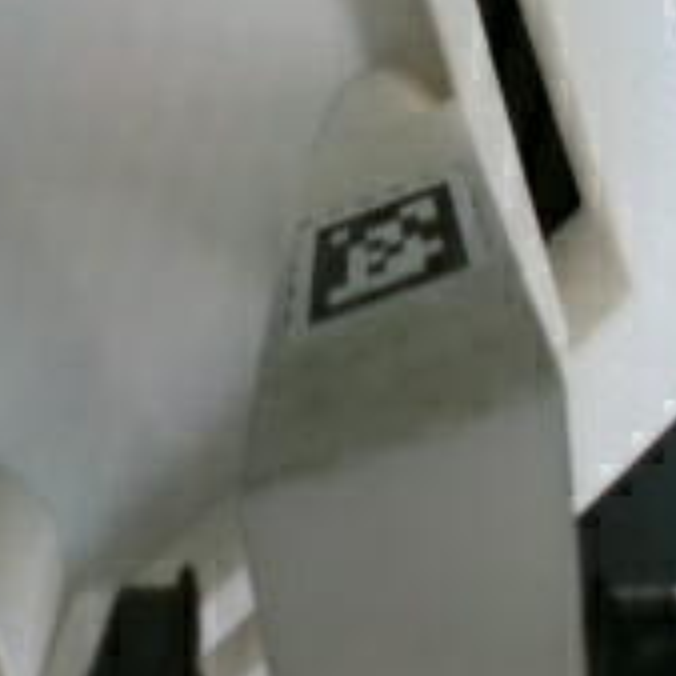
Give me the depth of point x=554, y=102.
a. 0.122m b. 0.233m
a
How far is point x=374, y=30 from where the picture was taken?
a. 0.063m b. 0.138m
b
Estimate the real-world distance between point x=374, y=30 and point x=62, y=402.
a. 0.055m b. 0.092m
b
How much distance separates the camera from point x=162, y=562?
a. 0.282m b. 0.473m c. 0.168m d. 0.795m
c
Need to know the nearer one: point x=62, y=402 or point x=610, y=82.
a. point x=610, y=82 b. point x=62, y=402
a
